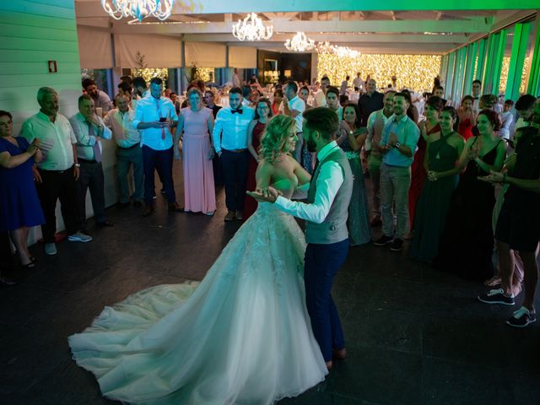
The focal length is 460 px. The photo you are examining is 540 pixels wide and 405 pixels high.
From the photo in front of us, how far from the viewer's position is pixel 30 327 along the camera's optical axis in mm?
3146

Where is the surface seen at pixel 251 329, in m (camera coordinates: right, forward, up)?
(-0.10, 2.39, -0.66)

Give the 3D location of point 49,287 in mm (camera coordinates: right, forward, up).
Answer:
(-1790, 3734, -688)

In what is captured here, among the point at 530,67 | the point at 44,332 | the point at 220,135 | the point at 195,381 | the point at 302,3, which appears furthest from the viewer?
the point at 302,3

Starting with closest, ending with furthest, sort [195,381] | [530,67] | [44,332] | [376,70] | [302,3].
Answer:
1. [195,381]
2. [44,332]
3. [530,67]
4. [302,3]
5. [376,70]

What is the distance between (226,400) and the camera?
2.26m

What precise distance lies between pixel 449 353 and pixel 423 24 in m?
12.1

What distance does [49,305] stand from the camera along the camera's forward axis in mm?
3443

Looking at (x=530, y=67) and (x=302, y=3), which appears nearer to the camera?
(x=530, y=67)

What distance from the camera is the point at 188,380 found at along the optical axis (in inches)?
95.4

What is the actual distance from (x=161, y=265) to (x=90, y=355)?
147cm

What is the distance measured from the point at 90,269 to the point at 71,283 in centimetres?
29

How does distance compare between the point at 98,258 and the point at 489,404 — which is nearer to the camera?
the point at 489,404

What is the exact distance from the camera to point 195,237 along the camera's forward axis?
492cm

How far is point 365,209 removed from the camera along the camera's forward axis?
4633 millimetres

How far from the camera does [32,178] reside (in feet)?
13.0

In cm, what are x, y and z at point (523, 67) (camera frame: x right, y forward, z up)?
(484, 880, 259)

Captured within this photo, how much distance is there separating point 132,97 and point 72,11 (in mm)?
2496

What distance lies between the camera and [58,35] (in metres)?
4.87

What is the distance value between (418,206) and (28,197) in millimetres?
3426

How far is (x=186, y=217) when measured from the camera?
5.59m

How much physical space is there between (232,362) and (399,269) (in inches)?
90.1

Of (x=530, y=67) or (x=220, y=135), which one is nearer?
(x=220, y=135)
